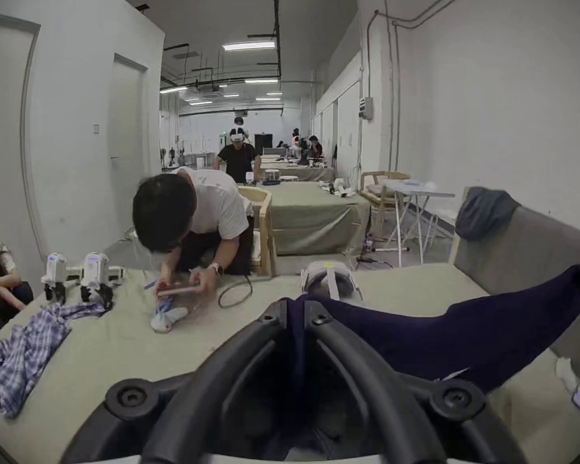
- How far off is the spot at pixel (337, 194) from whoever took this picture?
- 2.184 metres, roughly.
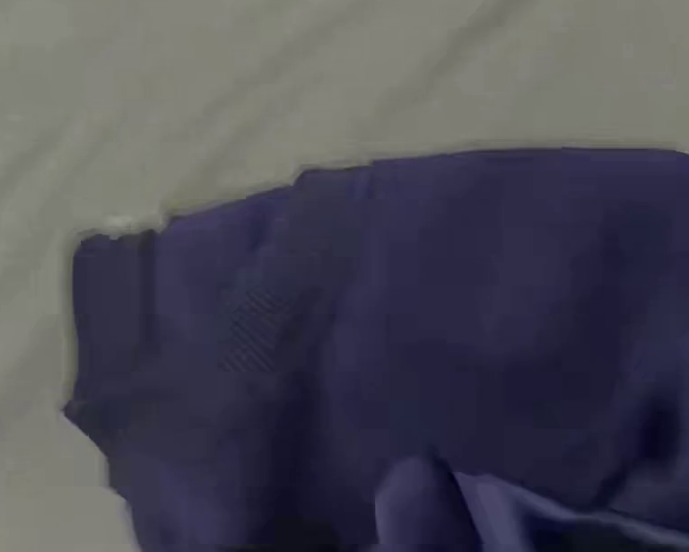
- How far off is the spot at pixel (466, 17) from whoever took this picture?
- 0.243 metres, roughly.
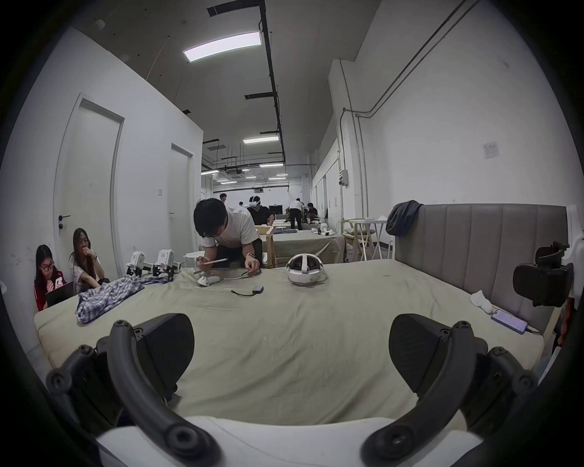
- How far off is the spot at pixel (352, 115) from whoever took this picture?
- 3.454 metres, roughly.
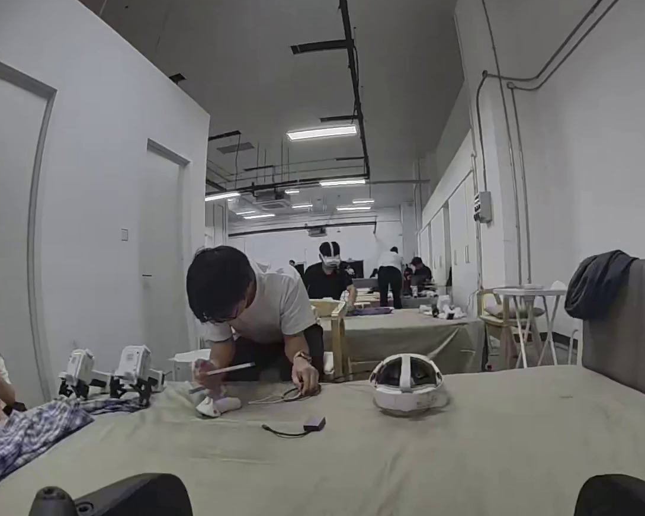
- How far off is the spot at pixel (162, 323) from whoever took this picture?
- 3.121 metres, roughly.
